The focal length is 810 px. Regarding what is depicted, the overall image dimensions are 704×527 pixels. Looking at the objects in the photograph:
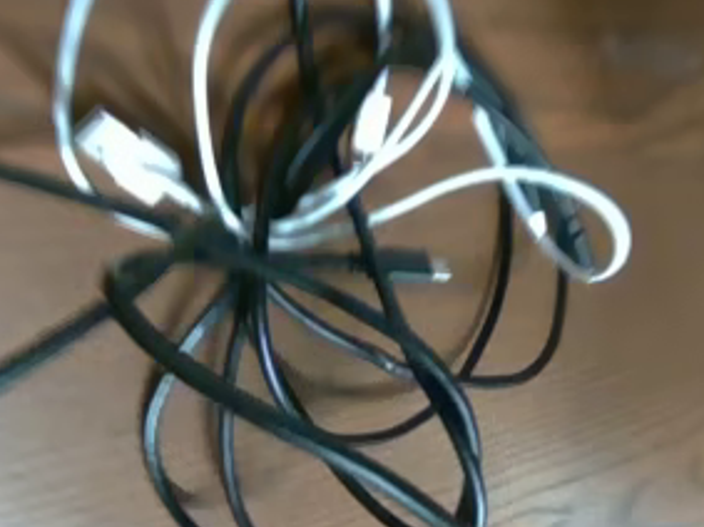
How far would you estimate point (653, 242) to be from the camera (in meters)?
0.41

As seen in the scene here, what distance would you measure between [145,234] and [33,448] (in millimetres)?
67

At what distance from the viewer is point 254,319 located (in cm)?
26.1

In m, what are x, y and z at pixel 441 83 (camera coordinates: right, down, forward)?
(0.033, -0.065, 0.298)

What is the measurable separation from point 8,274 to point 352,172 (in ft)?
0.37

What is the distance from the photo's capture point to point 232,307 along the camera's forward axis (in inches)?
10.15

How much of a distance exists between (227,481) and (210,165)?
4.02 inches

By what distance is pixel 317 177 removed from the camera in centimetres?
26.9

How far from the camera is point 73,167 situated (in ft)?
0.73

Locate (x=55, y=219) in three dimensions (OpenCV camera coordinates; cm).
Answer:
(-7.8, -1.1, 22.0)

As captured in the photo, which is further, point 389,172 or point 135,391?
point 389,172

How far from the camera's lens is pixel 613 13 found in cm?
35.6

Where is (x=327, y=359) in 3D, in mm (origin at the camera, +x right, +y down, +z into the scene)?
(-8, 34, 286)

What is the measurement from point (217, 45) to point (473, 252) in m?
0.13

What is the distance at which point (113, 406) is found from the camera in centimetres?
23.8

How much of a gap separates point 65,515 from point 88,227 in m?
0.08

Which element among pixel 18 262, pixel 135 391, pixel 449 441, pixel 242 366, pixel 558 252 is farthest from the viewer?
pixel 558 252

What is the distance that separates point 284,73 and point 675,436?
1.087 ft

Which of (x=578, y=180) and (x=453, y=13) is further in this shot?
(x=578, y=180)

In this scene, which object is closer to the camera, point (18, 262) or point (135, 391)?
point (18, 262)

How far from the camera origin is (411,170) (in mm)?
297

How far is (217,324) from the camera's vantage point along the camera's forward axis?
0.26 metres

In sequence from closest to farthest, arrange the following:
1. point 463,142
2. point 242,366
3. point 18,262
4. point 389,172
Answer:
point 18,262, point 242,366, point 389,172, point 463,142
